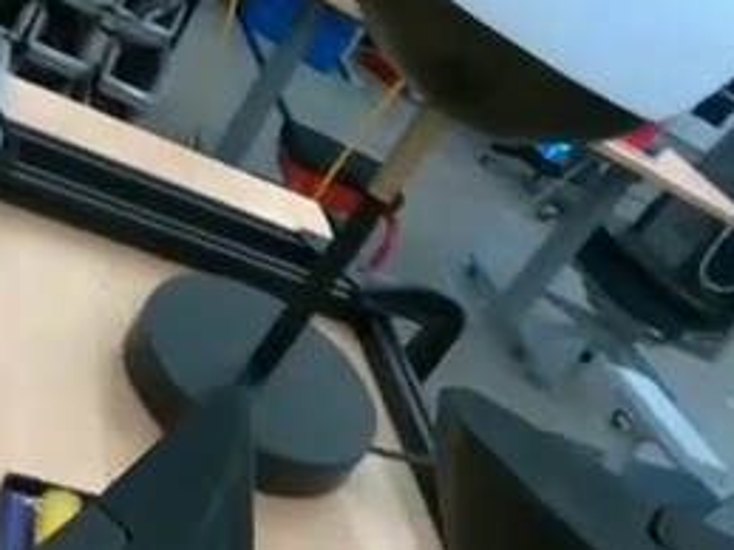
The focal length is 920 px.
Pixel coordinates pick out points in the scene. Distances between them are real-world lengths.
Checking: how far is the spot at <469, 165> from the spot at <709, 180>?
~4 ft
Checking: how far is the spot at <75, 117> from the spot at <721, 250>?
~9 ft
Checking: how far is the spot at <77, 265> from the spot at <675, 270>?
~9 ft
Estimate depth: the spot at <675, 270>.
~10 ft
